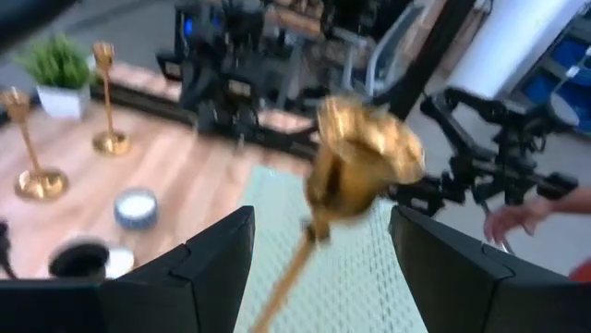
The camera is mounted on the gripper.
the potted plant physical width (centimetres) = 11
